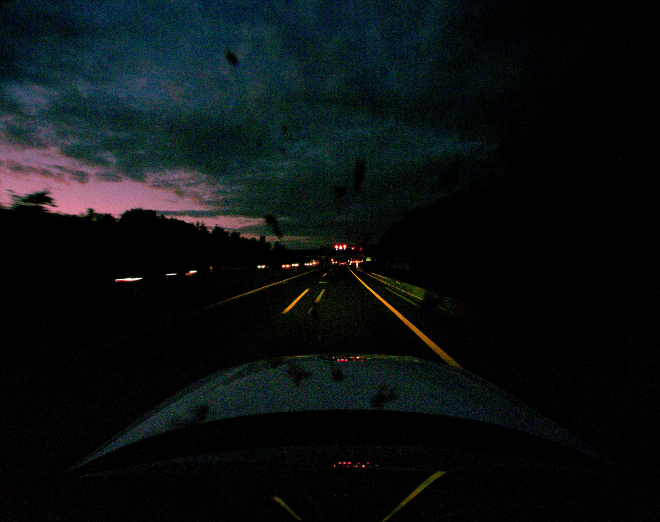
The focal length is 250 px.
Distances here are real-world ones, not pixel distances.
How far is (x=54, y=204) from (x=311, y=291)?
4804 centimetres

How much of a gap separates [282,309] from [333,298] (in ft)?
8.58

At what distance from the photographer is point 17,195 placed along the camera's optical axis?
1371 inches

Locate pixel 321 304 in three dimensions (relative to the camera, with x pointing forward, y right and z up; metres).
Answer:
(8.86, -0.46, -1.58)

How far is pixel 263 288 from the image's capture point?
1459 centimetres

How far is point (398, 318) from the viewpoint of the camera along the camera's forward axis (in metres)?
6.48

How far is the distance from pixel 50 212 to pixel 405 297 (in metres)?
51.2

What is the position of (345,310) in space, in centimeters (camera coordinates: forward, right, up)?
(757, 35, -155)

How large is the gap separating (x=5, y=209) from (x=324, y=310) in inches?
2154

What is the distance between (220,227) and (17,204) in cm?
4347

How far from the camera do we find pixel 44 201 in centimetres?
3497

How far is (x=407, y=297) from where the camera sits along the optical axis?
33.2 feet

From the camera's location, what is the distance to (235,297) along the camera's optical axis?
35.8 ft

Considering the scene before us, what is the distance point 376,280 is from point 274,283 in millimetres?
7623

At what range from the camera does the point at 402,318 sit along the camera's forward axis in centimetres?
641

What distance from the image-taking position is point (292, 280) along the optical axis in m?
19.9

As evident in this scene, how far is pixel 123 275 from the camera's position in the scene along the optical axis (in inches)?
1450

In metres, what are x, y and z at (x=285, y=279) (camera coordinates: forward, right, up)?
(21.75, -4.36, -1.72)
